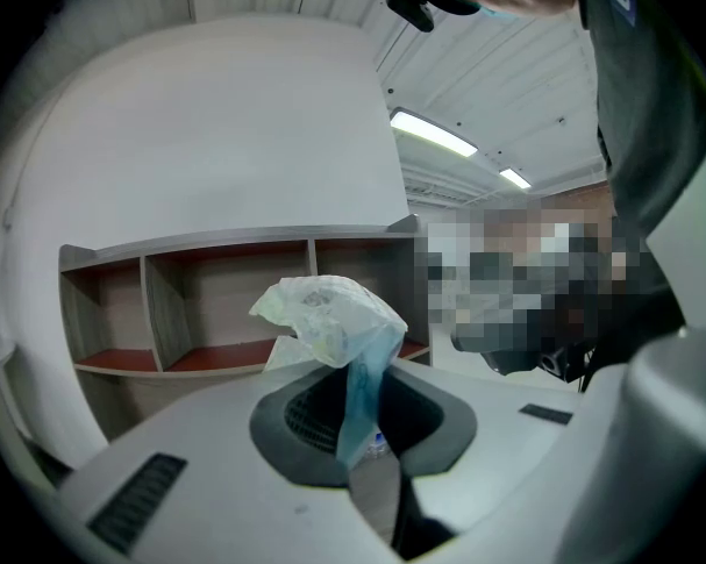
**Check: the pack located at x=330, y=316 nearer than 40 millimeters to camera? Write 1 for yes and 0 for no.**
0

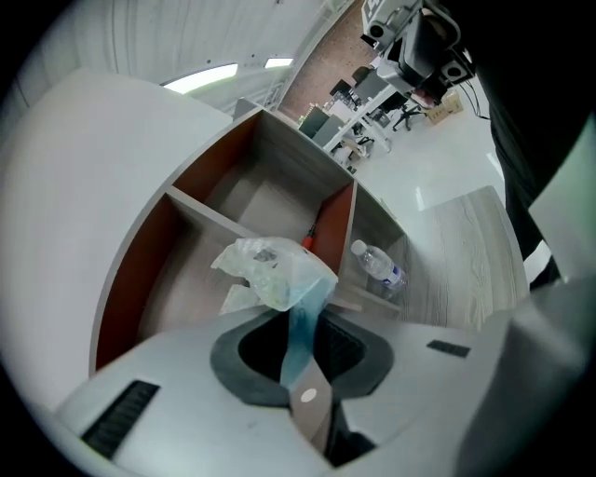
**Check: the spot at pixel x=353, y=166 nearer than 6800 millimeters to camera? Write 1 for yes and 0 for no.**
1

